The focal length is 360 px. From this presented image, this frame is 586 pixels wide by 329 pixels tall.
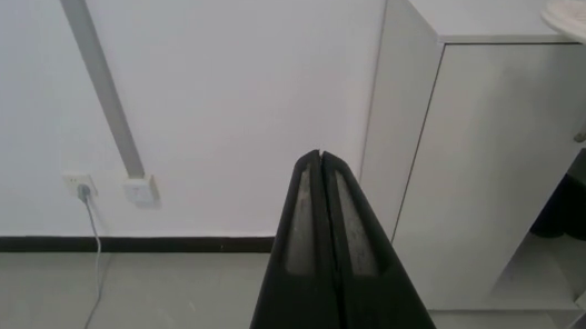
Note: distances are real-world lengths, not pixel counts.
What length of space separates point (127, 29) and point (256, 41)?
261 millimetres

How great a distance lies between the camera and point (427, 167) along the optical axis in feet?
1.863

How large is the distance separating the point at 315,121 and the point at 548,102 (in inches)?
18.77

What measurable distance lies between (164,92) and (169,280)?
0.596 m

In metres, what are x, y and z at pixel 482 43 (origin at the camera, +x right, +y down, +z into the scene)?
(0.228, -0.145, 0.447)

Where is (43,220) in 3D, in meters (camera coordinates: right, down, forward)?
(-0.765, 0.173, 1.108)

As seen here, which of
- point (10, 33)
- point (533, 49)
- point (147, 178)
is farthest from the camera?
point (147, 178)

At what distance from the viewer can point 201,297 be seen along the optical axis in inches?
42.16

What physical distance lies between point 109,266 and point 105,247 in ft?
0.209

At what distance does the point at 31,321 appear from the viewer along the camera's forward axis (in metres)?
1.026

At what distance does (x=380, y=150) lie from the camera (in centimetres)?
74.8

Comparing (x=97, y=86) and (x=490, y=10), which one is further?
(x=97, y=86)

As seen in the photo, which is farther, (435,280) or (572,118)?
(435,280)

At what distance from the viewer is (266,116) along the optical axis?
0.869 metres

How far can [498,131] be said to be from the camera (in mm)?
533

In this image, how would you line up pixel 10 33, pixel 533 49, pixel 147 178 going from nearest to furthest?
pixel 533 49 < pixel 10 33 < pixel 147 178

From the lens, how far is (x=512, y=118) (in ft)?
1.707

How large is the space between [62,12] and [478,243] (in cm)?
93.6

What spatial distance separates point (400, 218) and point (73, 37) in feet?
2.394

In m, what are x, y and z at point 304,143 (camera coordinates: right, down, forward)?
(0.027, -0.051, 0.915)

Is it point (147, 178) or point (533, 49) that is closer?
point (533, 49)

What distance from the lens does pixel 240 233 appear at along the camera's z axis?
3.726 ft

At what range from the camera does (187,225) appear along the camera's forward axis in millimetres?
1111
